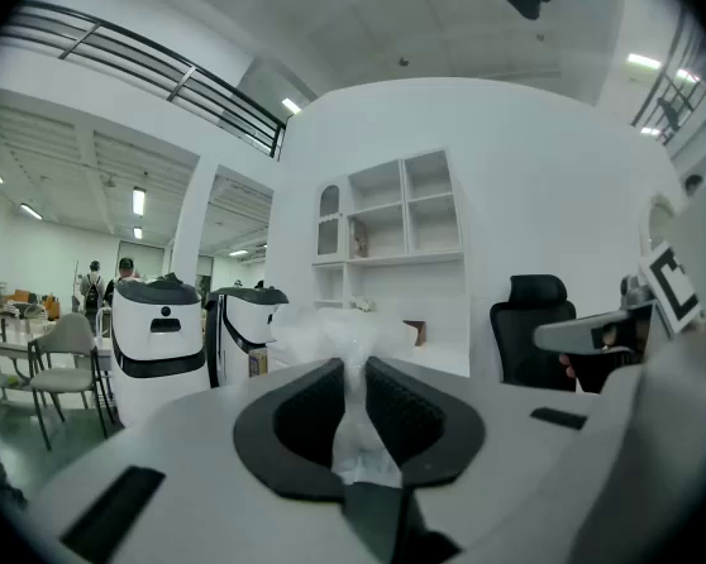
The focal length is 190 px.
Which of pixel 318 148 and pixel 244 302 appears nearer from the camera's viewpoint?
pixel 244 302

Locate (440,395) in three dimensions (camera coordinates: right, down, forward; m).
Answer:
(0.035, 0.046, 0.067)

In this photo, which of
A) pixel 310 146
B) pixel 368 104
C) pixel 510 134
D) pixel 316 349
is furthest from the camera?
pixel 310 146

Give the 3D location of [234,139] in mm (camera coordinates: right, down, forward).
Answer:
(-1356, -1596, 1628)

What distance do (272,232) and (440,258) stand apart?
181.4 centimetres

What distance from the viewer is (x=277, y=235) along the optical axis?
198.7 cm

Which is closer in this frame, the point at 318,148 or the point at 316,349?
the point at 316,349

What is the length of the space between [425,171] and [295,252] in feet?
4.37

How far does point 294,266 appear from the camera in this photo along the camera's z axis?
178.8cm

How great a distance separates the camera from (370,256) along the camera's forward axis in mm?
1384

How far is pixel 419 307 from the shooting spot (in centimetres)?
117.1

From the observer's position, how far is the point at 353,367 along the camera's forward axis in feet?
0.35

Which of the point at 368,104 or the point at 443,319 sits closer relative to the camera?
the point at 443,319

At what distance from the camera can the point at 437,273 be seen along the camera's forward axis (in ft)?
3.71

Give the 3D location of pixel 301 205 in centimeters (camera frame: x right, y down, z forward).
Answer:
(-52.2, -77.3, 180.4)

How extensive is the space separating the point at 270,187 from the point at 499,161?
236.9 cm

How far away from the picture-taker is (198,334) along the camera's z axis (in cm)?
93.8

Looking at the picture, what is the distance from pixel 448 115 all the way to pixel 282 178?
1.89 m

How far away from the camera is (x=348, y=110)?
1.60m

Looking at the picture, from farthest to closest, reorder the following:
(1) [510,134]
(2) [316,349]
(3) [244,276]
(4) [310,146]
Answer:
(3) [244,276], (4) [310,146], (1) [510,134], (2) [316,349]

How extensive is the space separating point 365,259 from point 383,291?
11.97 inches

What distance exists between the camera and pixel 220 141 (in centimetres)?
149.5

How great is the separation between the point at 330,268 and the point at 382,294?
42.0cm
